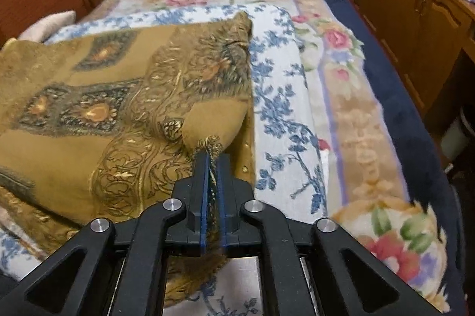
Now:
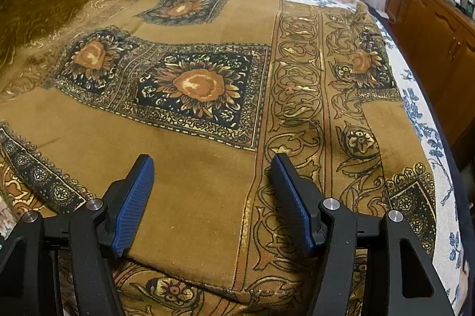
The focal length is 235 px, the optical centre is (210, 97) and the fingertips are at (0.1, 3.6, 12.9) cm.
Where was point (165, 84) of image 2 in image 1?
[75, 113]
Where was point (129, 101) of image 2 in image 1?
[55, 126]
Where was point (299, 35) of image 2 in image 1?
[166, 63]
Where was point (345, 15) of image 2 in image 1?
[220, 31]
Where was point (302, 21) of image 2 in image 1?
[172, 51]
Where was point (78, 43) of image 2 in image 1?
[32, 98]
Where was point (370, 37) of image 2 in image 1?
[226, 47]
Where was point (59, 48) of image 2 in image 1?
[23, 102]
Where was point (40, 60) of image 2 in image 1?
[11, 112]
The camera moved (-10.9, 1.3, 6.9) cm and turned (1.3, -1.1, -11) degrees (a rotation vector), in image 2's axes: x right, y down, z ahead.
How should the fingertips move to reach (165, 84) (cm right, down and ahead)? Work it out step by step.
In image 1: (75, 113)
Lens distortion: too large to triangulate
Depth by eye ~ 15.8 cm
Right of the camera = (x - centre x) * depth / focal length = (165 - 210) * 15.8 / 235 = -3.0 cm
Down from the camera = (y - centre y) * depth / focal length = (84 - 97) * 15.8 / 235 = -0.9 cm
Offset = (right, down, depth) - fingertips = (-3.0, -0.9, 15.8) - (0.1, 3.6, 12.9) = (-3.1, -4.5, 2.9) cm
Between the fingers? no
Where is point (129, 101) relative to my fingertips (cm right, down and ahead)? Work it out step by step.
In image 1: (55, 126)
Lens distortion: too large to triangulate
Depth by eye ~ 15.0 cm
Right of the camera ~ -5.4 cm
Down from the camera ~ 0.2 cm
Offset = (right, down, depth) - fingertips = (-5.4, 0.2, 15.0) - (0.1, 3.6, 12.9) = (-5.5, -3.4, 2.1) cm
Between the fingers? no
